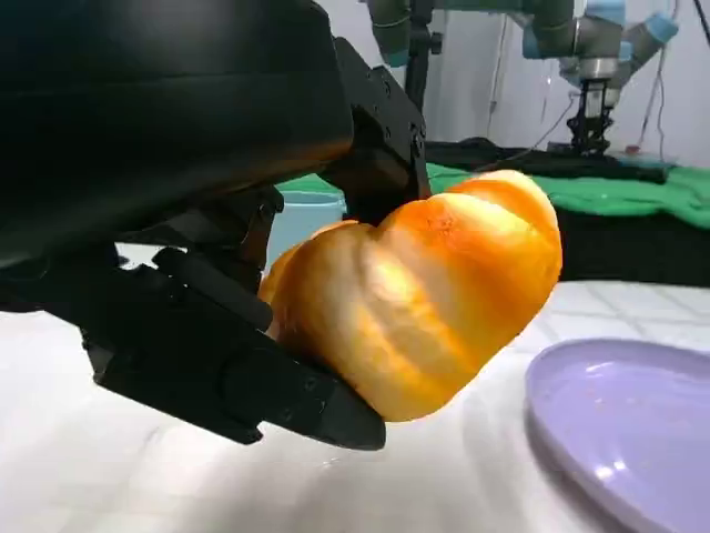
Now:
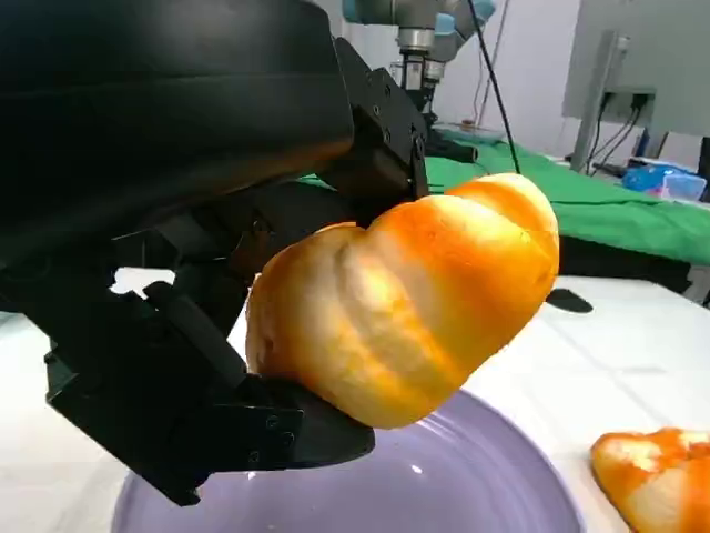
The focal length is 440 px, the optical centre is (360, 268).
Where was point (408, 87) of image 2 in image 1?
[587, 114]
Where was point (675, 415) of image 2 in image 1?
out of view
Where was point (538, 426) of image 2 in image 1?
out of view
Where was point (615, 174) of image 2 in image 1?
out of view
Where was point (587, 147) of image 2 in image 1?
out of view
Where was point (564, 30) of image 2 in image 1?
out of view
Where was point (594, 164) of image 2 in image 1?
out of view
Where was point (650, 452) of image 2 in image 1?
out of view
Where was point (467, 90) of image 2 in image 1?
[627, 116]
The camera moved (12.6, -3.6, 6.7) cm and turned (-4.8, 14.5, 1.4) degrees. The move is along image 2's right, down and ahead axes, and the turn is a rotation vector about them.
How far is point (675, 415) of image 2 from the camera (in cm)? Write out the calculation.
In image 1: out of view, so can't triangulate
Estimated depth ≈ 31.2 cm
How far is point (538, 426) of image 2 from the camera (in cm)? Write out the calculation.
In image 1: out of view, so can't triangulate
Estimated depth ≈ 28.4 cm
